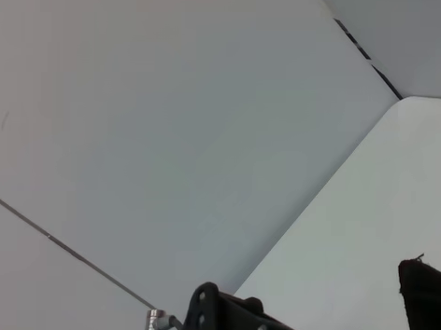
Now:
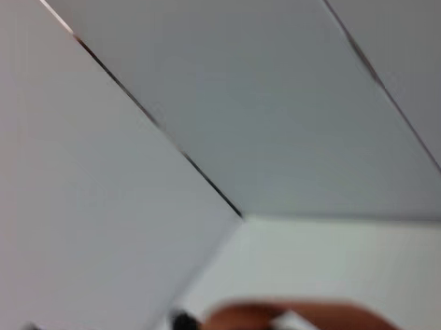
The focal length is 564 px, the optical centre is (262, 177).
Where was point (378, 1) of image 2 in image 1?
out of view
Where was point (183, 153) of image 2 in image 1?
[326, 5]
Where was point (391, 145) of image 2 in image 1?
out of view
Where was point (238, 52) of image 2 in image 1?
out of view
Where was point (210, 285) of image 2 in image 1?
[355, 163]
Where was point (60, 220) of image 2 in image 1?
[192, 87]
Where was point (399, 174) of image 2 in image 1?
out of view
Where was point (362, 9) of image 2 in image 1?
out of view
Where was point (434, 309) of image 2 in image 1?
out of view
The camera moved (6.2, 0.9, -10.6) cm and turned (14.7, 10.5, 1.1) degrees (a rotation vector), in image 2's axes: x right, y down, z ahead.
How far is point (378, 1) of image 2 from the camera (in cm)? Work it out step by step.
Match in image 1: out of view, so can't triangulate
Depth by eye ≈ 38.6 cm
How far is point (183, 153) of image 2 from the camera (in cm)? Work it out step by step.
Match in image 1: (326, 5)
Lens distortion: small
Corrected for the turn = (326, 5) rotated by (-14.7, -10.5, -1.1) degrees = (219, 155)
Disparity in x = 219 - 183 = 36 px
Pixels from centre = 219 - 262 = -43 px
Depth = (focal length × move right - pixels from centre × move ahead) / disparity = (564 × 6.2 - (-43) × (-10.6)) / 36 = (3496.8 - 455.8) / 36 = 3041 / 36 = 84.5 cm
